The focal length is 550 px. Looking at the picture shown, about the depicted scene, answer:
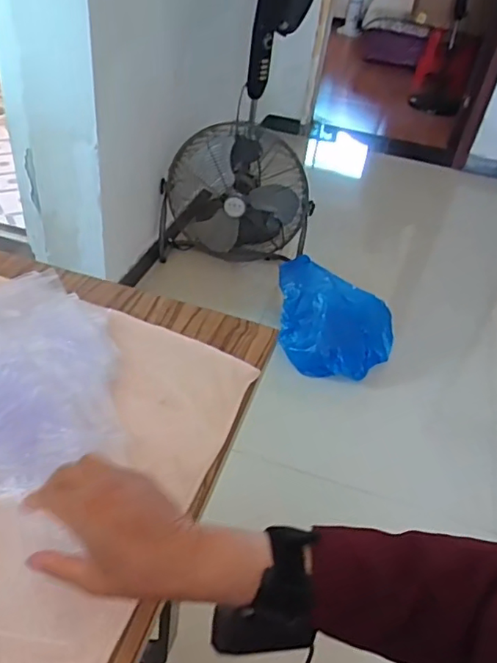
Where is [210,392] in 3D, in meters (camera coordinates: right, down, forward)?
(-0.040, 0.065, 0.575)

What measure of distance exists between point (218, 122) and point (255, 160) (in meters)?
0.189

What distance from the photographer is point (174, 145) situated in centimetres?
194.8

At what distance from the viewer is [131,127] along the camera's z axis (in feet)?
6.053

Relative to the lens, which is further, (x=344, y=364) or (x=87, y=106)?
(x=344, y=364)

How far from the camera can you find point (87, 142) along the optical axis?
5.002 ft

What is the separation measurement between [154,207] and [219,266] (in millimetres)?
404

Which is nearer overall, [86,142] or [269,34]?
[86,142]

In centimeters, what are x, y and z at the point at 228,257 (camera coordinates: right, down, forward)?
(-8.1, -28.3, 223.4)

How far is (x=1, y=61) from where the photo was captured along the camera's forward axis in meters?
1.477

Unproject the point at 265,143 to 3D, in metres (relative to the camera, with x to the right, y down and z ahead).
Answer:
(0.053, -0.616, 1.944)

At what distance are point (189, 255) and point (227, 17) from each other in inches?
31.04

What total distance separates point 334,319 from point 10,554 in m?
1.394

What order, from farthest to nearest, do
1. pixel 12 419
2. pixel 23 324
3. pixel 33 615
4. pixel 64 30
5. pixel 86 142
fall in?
pixel 86 142, pixel 64 30, pixel 23 324, pixel 12 419, pixel 33 615

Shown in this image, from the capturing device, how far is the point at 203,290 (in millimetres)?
2320

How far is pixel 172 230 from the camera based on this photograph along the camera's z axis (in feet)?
7.017

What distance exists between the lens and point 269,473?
153.2cm

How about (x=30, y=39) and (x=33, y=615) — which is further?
(x=30, y=39)

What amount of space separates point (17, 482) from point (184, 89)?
5.543 ft

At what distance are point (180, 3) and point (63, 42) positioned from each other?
509 millimetres

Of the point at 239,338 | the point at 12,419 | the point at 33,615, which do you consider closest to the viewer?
the point at 33,615

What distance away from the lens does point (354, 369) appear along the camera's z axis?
172.7 cm

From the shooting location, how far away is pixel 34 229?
5.681 feet
